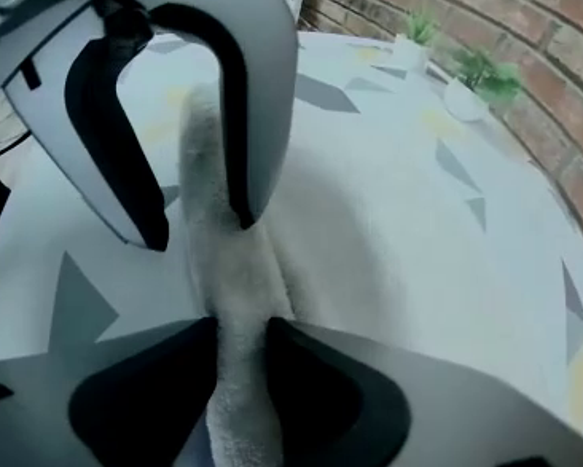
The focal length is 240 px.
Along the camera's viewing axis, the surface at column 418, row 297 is 14.5 centimeters out.
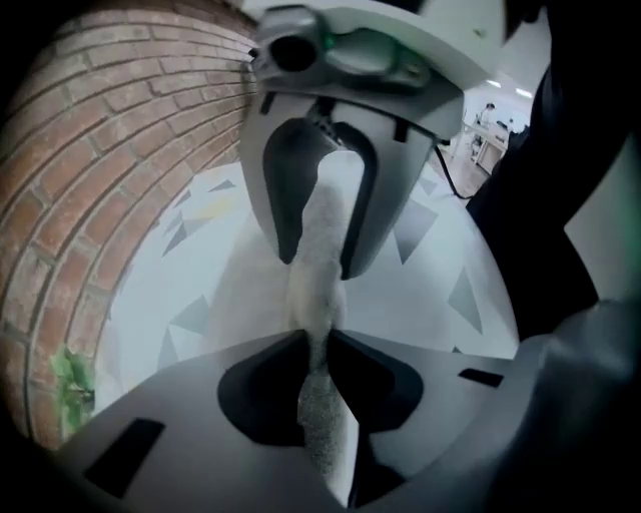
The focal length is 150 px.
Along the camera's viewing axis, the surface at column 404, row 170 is 7.2 centimeters out.
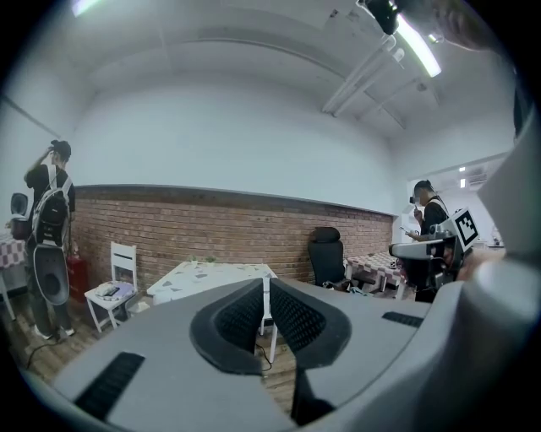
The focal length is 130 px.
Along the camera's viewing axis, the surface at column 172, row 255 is 101.4 centimeters out.
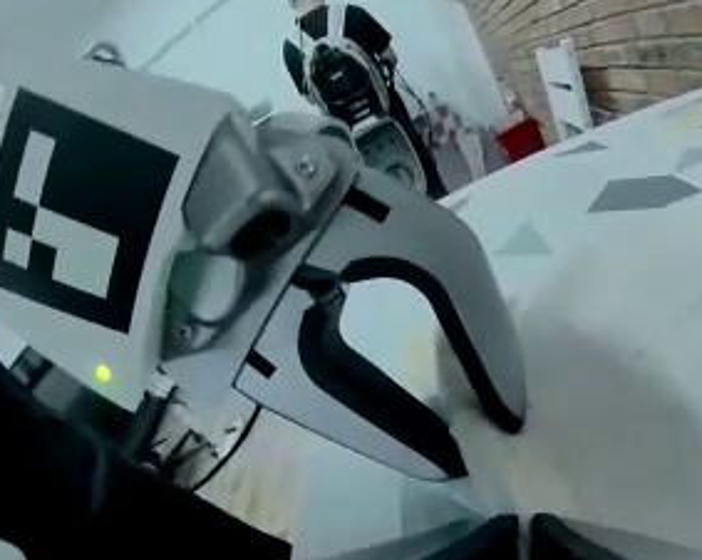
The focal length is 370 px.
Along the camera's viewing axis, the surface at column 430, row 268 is 12.8 centimeters out.
